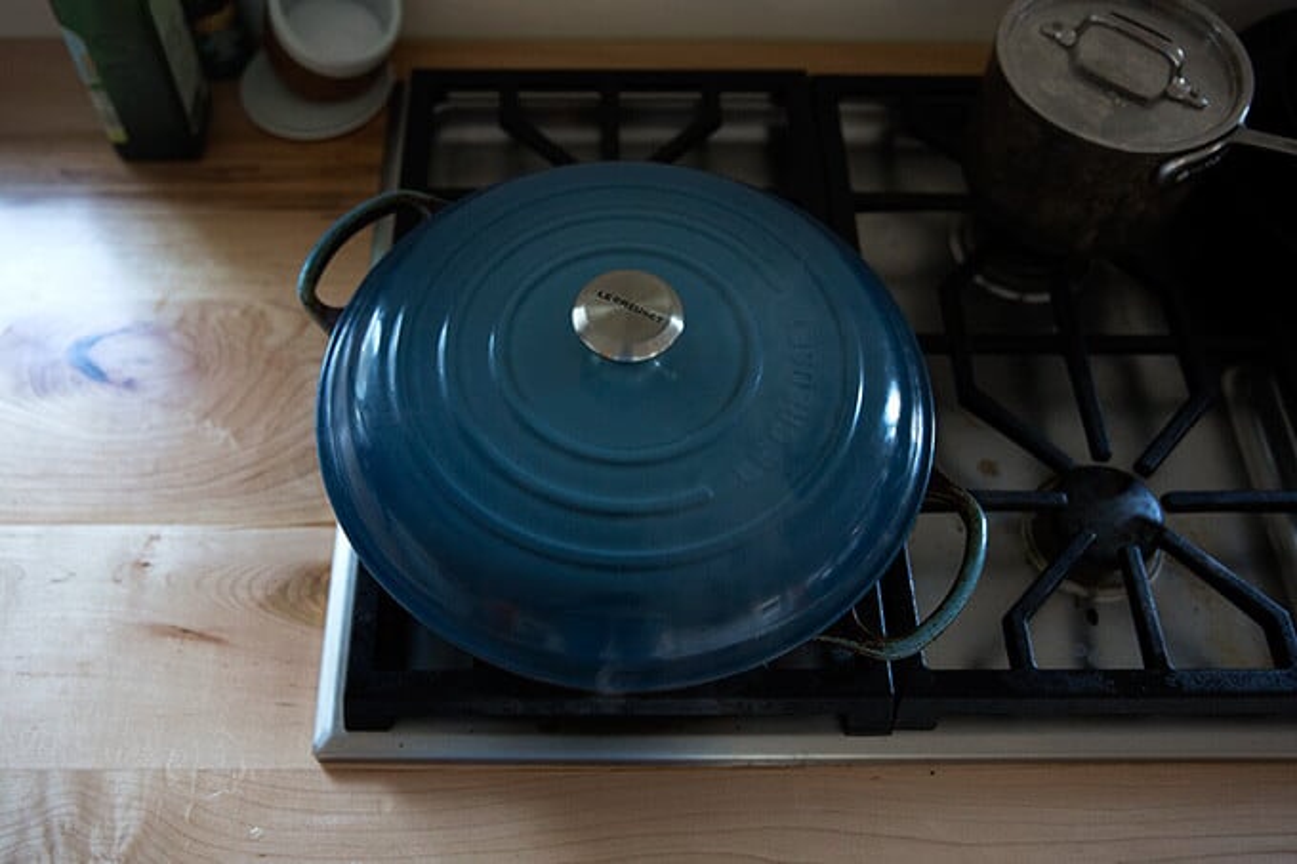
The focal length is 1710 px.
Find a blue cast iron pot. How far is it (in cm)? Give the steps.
Position in the image: (624, 426)
Endpoints: (327, 357), (979, 512)
Size in pixels = √((979 - 327)² + (512 - 357)²) = 670 px
Real size ≈ 31.8 cm
Distance from the camera = focal length · real size / size in pixels = 1710 · 31.8 / 670 = 81.2 cm
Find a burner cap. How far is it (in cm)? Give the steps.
Position in the image: (1101, 517)
Endpoints: (1042, 569), (1149, 489)
Size in pixels = √((1149 - 1042)² + (569 - 489)²) = 134 px
Real size ≈ 7.2 cm
Distance from the camera = focal length · real size / size in pixels = 1710 · 7.2 / 134 = 91.9 cm
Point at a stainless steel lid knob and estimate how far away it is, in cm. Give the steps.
Position in the image: (628, 315)
Endpoints: (573, 313), (683, 319)
Size in pixels = √((683 - 573)² + (319 - 313)²) = 110 px
Real size ≈ 5.3 cm
Distance from the camera = focal length · real size / size in pixels = 1710 · 5.3 / 110 = 82.4 cm
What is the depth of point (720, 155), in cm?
112.5
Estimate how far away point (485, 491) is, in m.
0.793
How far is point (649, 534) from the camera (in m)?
0.782
